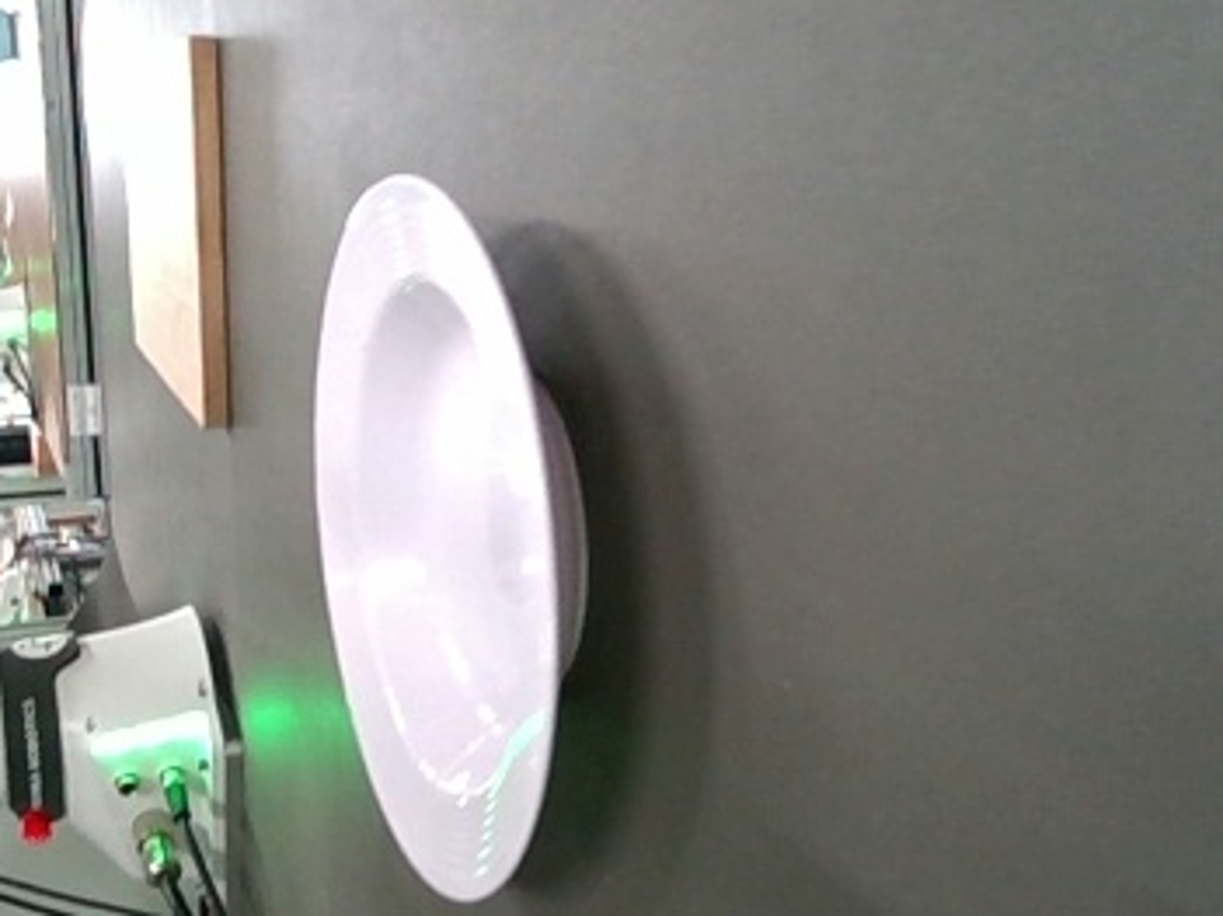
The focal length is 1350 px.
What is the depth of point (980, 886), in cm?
23.8
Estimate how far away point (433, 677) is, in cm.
46.3
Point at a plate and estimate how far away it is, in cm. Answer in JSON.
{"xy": [440, 447], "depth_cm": 45.4}
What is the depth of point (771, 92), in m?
0.277
